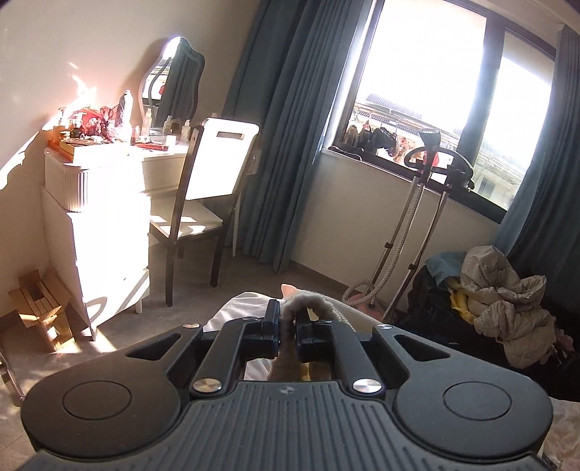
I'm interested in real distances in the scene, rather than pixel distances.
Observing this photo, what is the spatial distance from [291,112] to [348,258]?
0.968 meters

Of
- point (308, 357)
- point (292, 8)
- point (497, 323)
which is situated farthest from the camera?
point (292, 8)

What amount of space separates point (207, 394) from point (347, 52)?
168.0cm

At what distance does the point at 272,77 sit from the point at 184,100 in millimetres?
573

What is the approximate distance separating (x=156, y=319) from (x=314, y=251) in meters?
1.064

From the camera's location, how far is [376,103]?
1551 mm

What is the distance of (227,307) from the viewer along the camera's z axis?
0.526 meters

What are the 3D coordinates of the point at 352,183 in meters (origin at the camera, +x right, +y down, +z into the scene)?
(0.386, -0.351, 1.551)

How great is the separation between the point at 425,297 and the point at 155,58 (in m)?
1.715

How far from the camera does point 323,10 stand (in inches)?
46.84

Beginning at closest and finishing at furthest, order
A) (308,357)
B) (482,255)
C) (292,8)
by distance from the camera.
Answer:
(308,357)
(482,255)
(292,8)

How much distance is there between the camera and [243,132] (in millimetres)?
1060

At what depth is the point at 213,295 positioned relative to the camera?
1443 mm

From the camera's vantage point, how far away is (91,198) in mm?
679

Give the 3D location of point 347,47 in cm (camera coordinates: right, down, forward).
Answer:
(34.6, -111.7, 123.8)

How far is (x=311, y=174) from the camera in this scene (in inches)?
62.76

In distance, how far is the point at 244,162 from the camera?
1174 mm

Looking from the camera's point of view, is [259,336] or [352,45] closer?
[259,336]

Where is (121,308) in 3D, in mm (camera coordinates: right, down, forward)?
(-701, 280, 979)

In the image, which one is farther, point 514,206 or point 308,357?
point 514,206

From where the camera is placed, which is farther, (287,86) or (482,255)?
(287,86)

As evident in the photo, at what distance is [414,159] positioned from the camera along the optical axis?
1606 mm

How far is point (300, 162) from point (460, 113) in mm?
1085
